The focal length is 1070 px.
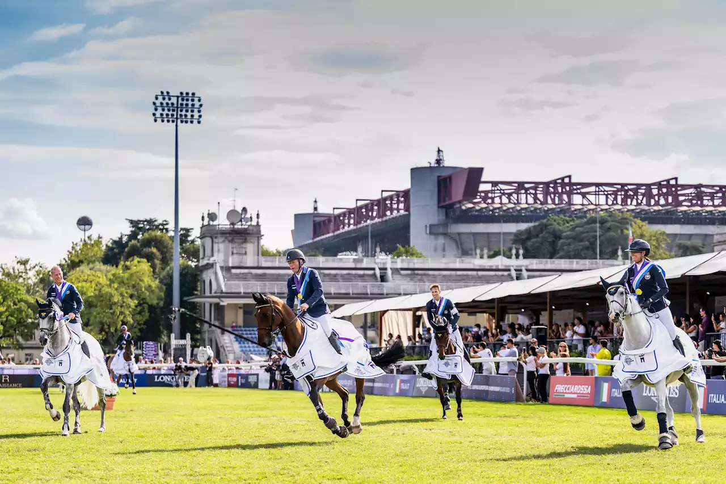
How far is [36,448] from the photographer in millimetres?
14789

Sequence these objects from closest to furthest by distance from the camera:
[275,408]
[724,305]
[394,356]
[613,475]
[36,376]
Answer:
1. [613,475]
2. [394,356]
3. [275,408]
4. [724,305]
5. [36,376]

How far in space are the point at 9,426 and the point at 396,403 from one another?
467 inches

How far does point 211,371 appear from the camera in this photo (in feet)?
177

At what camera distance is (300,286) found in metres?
15.7

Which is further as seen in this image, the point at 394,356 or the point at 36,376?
the point at 36,376

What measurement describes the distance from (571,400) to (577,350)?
306 inches

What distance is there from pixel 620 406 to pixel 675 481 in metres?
14.7

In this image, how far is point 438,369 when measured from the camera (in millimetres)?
21859

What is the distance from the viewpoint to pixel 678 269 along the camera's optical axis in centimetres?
3088

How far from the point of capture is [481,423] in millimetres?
19859

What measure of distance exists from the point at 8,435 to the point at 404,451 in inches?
277

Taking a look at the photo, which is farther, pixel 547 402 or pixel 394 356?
pixel 547 402

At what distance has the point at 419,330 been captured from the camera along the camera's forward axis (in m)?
67.2

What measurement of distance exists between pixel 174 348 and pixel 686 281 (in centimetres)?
5306

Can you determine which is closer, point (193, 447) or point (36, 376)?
point (193, 447)

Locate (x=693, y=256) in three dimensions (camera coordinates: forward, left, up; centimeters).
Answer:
(3170, -977, -44)

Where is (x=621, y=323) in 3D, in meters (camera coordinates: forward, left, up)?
(14.02, -3.37, -1.06)

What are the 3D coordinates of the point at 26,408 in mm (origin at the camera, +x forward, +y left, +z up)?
(27422, 8578, -4242)

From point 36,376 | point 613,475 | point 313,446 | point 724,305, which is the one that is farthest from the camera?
point 36,376

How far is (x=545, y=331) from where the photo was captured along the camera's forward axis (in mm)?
37750

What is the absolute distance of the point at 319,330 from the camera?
15.8m

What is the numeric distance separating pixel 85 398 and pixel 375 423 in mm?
5162
